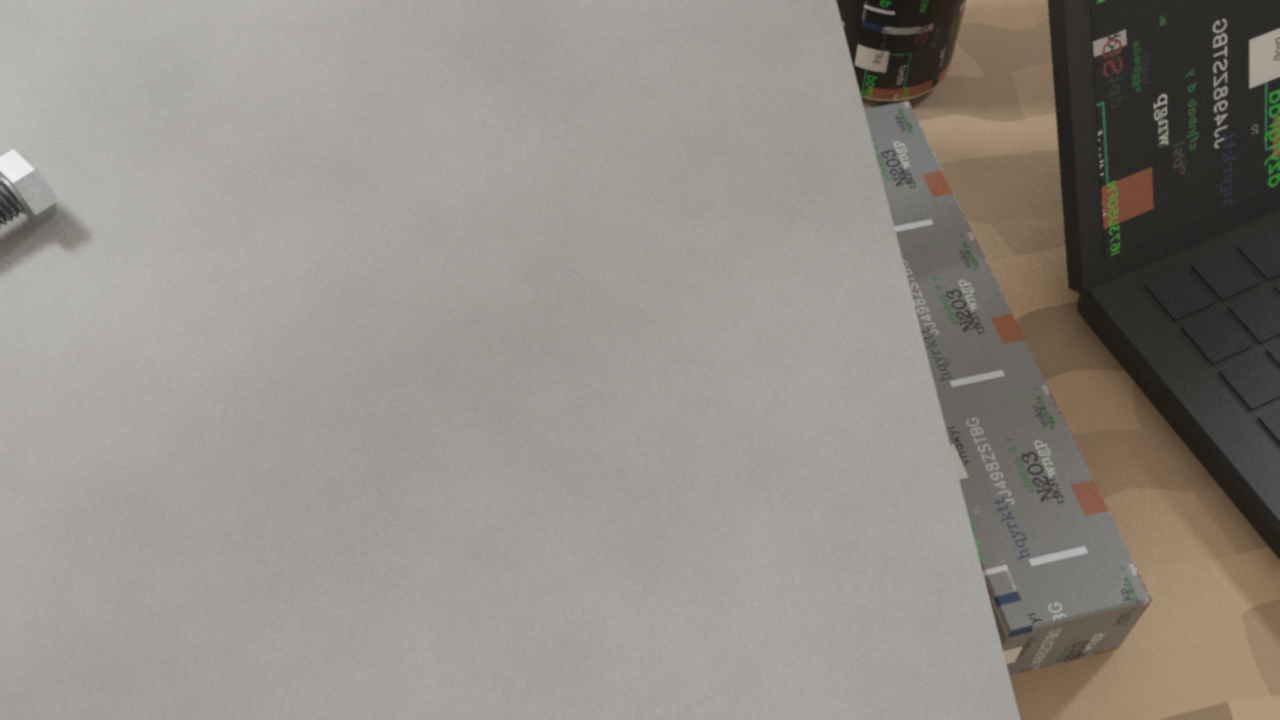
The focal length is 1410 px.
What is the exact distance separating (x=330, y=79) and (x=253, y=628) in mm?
121

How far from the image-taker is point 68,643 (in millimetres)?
221

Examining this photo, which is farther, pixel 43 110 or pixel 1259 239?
pixel 1259 239

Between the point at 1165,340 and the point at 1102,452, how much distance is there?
0.143 ft

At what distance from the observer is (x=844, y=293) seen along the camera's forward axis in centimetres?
25.9

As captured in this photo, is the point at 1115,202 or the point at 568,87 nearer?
the point at 568,87

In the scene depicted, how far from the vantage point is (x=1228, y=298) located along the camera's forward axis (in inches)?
18.24

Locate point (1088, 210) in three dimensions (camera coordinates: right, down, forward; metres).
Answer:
(0.144, -0.048, 0.452)

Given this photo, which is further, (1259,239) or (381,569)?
(1259,239)

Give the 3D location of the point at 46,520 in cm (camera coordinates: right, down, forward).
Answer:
(-9.8, 2.7, 23.3)

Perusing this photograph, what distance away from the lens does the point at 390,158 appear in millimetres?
278

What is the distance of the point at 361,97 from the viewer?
0.29 meters

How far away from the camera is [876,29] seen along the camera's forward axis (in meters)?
0.50

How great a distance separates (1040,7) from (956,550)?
0.39 meters

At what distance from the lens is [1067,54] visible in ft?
1.39

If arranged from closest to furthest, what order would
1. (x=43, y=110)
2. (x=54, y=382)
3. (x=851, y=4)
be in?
(x=54, y=382) → (x=43, y=110) → (x=851, y=4)

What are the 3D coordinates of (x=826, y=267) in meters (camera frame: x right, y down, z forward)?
(0.035, -0.017, 0.262)

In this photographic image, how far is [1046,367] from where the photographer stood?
46.3cm

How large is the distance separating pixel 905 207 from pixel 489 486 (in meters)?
0.26

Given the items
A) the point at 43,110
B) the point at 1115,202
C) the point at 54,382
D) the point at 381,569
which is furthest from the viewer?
the point at 1115,202

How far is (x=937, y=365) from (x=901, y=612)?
207 millimetres

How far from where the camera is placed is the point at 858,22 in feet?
1.64
